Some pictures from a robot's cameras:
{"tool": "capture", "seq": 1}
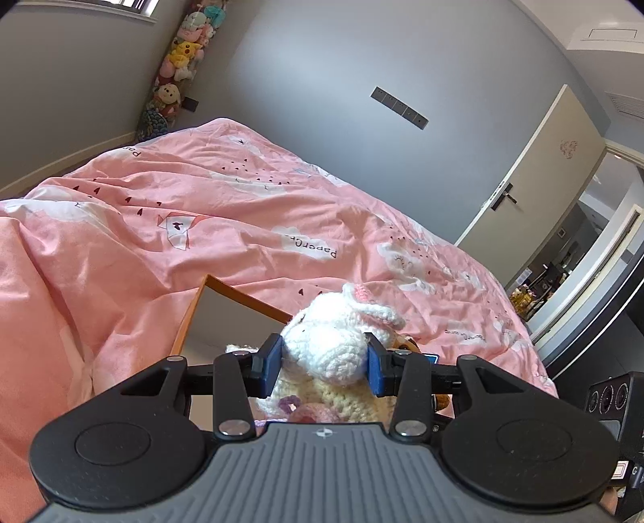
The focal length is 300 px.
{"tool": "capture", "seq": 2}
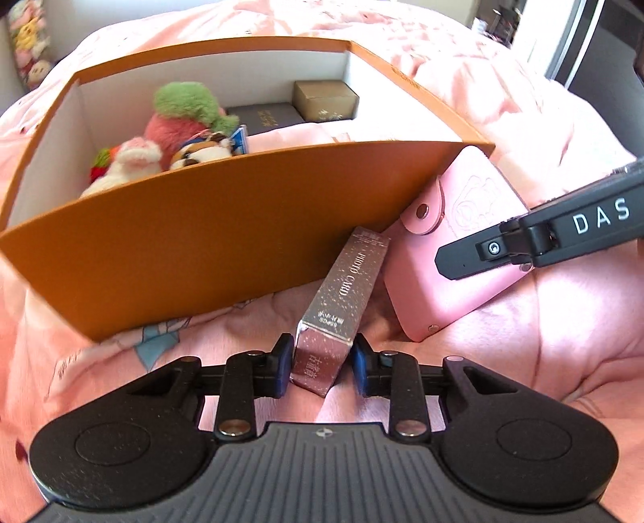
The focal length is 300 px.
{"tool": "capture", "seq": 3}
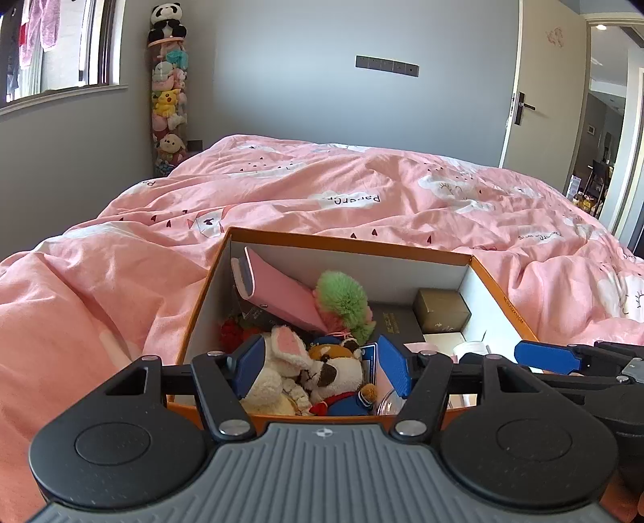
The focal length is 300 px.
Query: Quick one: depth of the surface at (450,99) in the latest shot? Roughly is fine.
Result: approximately 1.7 metres
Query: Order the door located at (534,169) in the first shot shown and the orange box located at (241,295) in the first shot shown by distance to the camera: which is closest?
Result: the orange box
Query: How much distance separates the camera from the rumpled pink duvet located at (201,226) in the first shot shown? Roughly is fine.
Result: approximately 0.5 metres
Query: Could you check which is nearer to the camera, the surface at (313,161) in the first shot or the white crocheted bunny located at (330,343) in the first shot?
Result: the white crocheted bunny located at (330,343) in the first shot
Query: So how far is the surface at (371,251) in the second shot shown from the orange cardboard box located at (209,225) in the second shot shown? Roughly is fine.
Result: approximately 0.1 metres
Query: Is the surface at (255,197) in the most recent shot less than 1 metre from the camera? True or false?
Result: true
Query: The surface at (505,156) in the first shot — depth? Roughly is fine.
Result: approximately 1.9 metres
